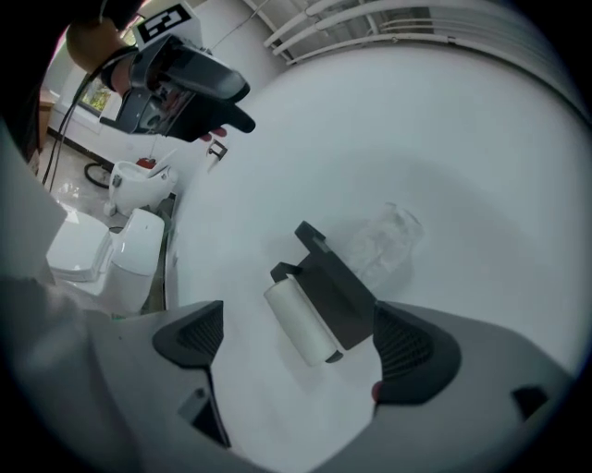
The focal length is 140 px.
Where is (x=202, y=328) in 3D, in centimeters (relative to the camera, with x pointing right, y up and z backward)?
(-4.8, -4.9, -5.7)

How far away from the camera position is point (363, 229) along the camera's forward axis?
168 mm

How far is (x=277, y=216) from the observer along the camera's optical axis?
342 millimetres

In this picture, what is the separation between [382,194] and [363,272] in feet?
0.512

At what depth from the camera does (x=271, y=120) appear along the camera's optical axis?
581mm

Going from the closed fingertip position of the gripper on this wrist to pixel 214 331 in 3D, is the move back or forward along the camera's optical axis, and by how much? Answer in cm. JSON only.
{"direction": "back", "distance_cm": 3.9}

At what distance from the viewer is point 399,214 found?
0.138 metres

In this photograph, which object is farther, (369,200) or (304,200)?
(304,200)

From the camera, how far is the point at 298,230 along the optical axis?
18.0 centimetres

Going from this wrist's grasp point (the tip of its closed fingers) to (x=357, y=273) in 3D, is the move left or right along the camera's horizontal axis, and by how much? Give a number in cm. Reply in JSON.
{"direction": "right", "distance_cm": 7.6}

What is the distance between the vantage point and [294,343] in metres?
0.131

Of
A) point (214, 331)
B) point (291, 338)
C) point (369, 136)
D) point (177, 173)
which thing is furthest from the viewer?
point (177, 173)

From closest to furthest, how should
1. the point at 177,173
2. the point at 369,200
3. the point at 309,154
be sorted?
the point at 369,200 → the point at 309,154 → the point at 177,173

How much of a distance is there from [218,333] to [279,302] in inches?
3.43

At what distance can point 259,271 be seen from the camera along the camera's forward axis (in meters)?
0.325

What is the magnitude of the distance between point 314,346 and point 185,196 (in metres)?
1.684

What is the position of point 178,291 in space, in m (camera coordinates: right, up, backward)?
(-0.643, -0.316, -0.612)

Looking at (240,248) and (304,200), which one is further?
(240,248)

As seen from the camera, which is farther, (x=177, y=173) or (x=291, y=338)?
(x=177, y=173)

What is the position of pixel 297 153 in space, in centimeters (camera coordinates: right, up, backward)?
(0.7, 23.8, -37.7)

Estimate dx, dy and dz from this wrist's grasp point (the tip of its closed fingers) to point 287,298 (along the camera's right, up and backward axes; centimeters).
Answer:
(-0.2, -2.2, -4.7)

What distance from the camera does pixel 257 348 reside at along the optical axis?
0.860 feet

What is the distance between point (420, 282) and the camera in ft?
0.501

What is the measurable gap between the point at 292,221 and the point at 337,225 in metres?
0.104

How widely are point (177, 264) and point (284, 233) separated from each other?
2.849ft

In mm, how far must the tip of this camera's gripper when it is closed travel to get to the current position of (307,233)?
87

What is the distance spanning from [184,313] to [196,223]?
82.9 centimetres
